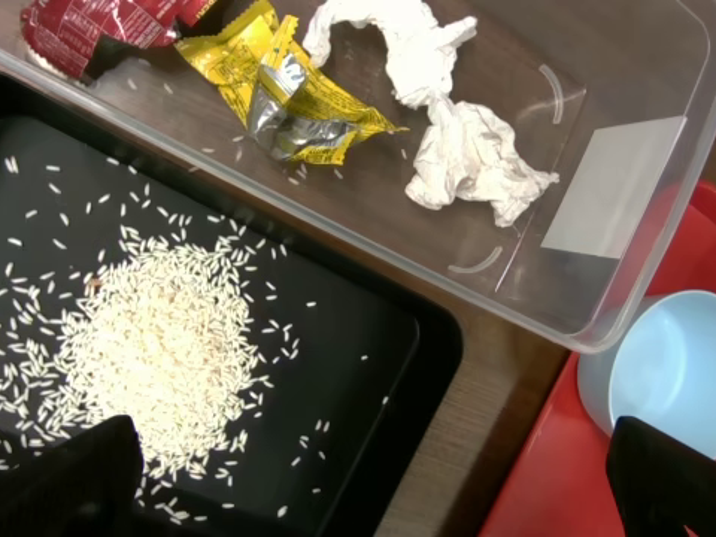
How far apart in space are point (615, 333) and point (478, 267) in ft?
0.334

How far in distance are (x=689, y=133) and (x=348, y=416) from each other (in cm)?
23.6

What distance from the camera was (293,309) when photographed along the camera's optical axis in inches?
10.89

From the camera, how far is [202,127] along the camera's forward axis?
0.258 metres

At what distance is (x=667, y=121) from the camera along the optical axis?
23.9 cm

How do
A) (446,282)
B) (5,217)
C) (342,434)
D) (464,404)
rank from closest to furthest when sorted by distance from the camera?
1. (446,282)
2. (5,217)
3. (342,434)
4. (464,404)

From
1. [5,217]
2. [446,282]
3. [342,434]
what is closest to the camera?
[446,282]

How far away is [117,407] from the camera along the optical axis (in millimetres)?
258

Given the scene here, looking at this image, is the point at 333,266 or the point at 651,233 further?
the point at 333,266

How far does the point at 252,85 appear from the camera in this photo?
0.252 m

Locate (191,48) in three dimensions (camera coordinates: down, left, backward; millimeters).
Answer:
(-111, 84, -247)

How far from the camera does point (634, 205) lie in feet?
0.776

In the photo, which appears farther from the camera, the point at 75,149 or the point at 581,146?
the point at 581,146

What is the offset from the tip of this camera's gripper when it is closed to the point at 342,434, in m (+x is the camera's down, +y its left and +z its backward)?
(0.066, 0.012, -0.196)

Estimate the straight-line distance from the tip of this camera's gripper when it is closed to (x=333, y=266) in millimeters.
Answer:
187

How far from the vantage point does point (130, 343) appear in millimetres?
257

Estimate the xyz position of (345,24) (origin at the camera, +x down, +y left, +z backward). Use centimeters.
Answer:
(-13.6, 0.7, -27.0)

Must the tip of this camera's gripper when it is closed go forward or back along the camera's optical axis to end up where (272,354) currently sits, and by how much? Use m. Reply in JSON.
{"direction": "forward", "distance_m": 0.180}

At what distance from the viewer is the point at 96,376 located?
0.254 m

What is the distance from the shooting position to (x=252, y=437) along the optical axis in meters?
0.277

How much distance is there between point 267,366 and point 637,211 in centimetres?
21.1

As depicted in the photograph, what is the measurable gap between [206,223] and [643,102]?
24.7cm

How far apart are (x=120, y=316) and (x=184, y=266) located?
0.041 m

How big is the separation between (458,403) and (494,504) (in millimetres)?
77

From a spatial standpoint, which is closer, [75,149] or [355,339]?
[75,149]

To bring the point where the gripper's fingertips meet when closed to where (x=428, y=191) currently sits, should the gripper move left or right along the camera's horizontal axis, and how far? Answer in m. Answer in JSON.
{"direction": "right", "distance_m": 0.037}

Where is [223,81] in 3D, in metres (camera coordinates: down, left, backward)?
(-0.096, 0.069, -0.252)
